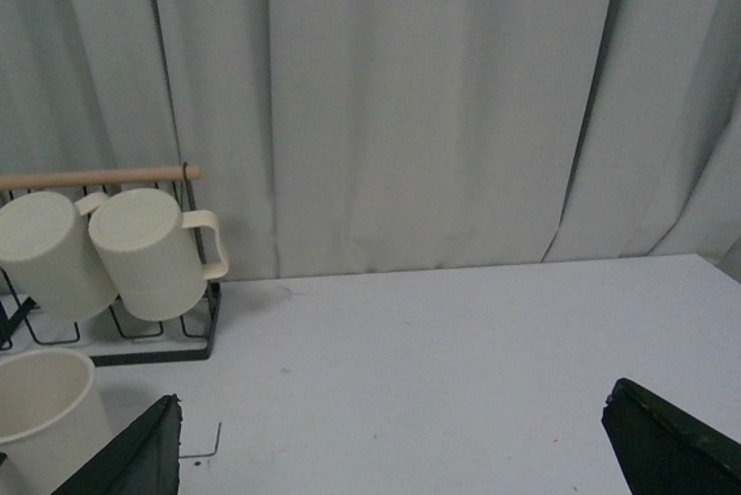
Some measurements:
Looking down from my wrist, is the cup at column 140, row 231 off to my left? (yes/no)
yes
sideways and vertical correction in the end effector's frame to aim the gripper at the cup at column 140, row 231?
162 mm to the left, 108 mm down
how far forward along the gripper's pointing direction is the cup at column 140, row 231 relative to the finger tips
about 310 mm
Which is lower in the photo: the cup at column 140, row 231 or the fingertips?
the fingertips
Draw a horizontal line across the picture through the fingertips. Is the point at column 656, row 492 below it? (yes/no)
yes
